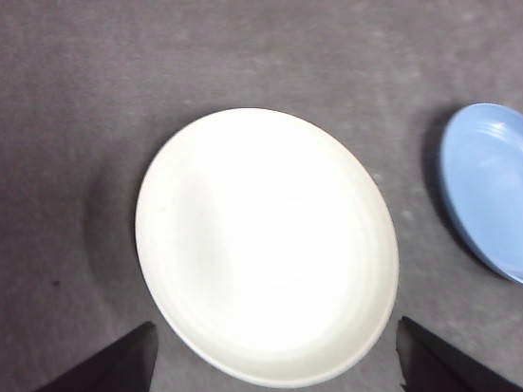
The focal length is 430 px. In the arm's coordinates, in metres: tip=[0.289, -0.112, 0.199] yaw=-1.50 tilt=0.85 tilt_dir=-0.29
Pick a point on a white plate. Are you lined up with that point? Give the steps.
White plate: at (266, 236)
Spot straight below the gripper: (175, 383)
Error right in the image: about 0.058 m
Error up in the image: about 0.107 m
Image right, in the arm's axes = (cos(yaw), sin(yaw)) = (cos(-1.50), sin(-1.50)) = (0.071, -0.997)
Image up, in the arm's axes = (-sin(yaw), cos(yaw)) = (0.997, 0.071)
Move = error right * image right + error up * image up = 0.058 * (0.071, -0.997) + 0.107 * (0.997, 0.071) = (0.111, -0.050) m
Target = tip + move = (0.289, -0.112) + (0.111, -0.050) = (0.400, -0.162) m
Length of the move = sqrt(0.111^2 + (-0.050)^2) = 0.122 m
Lined up (within 0.02 m)? 0.122 >= 0.02, so no
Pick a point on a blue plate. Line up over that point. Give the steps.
Blue plate: at (506, 177)
Spot straight below the gripper: (175, 383)
Error right in the image: about 0.334 m
Error up in the image: about 0.219 m
Image right, in the arm's axes = (cos(yaw), sin(yaw)) = (cos(-1.50), sin(-1.50)) = (0.071, -0.997)
Image up, in the arm's axes = (-sin(yaw), cos(yaw)) = (0.997, 0.071)
Move = error right * image right + error up * image up = 0.334 * (0.071, -0.997) + 0.219 * (0.997, 0.071) = (0.242, -0.317) m
Target = tip + move = (0.289, -0.112) + (0.242, -0.317) = (0.531, -0.429) m
Length of the move = sqrt(0.242^2 + (-0.317)^2) = 0.399 m
Lined up to begin with (within 0.02 m)? 0.399 >= 0.02, so no
